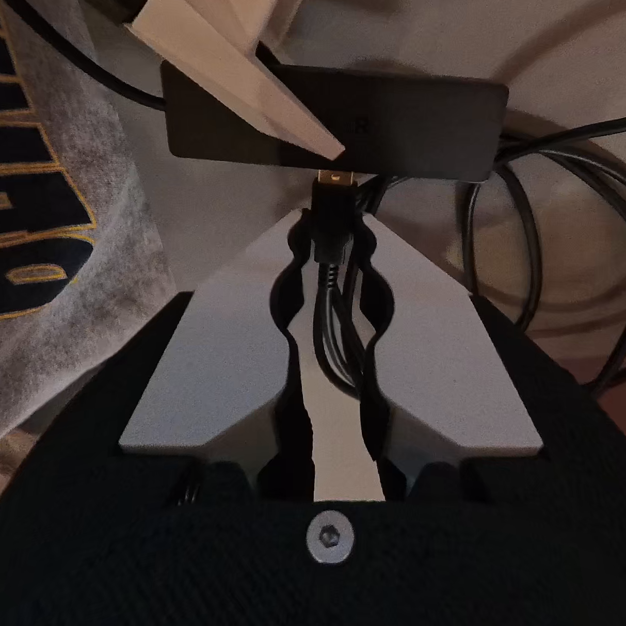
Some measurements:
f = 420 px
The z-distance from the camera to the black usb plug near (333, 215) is 0.146 metres.
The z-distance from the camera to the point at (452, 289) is 0.095 metres.
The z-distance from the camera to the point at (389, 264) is 0.103 metres.
